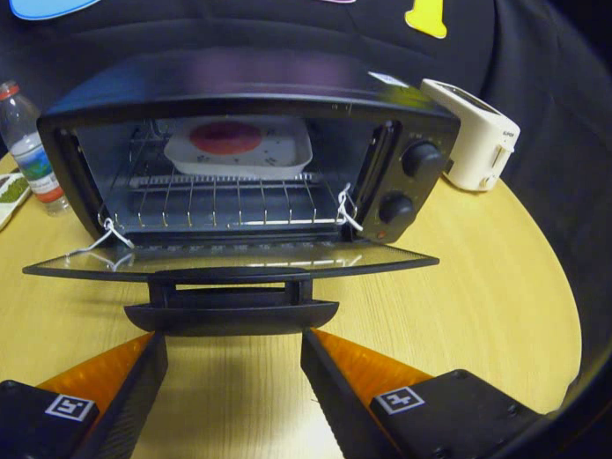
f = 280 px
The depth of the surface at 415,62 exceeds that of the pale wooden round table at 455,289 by 12 inches.
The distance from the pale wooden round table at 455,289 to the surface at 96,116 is 16 inches.
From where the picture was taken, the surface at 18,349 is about 5 inches away.
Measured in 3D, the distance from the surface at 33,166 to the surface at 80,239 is 5 inches.
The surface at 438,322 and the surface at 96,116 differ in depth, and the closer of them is the surface at 96,116.
